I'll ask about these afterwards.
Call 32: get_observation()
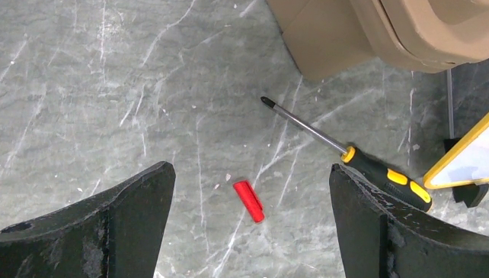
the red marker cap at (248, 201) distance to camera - 11.9 inches
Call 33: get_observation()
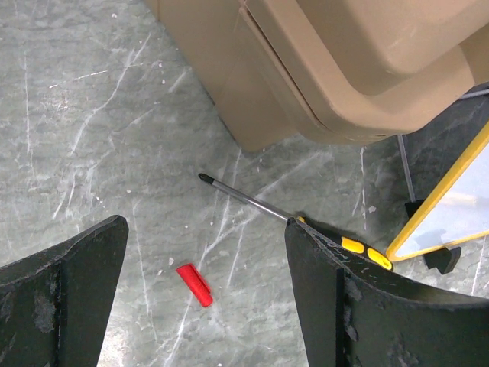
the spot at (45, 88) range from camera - 10.6 inches
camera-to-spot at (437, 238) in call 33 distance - 11.9 inches
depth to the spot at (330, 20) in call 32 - 8.6 inches
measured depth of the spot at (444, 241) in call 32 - 2.5 inches
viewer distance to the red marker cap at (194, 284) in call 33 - 11.1 inches
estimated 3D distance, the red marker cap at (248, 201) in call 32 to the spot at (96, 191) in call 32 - 5.2 inches
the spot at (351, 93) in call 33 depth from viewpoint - 5.0 inches
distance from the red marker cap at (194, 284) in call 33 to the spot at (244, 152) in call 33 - 5.0 inches
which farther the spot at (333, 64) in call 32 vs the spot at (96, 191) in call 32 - the spot at (96, 191) in call 32
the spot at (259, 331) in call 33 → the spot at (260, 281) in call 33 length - 1.8 inches
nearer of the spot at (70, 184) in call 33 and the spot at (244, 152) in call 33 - the spot at (70, 184) in call 33
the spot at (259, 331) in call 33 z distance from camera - 11.9 inches
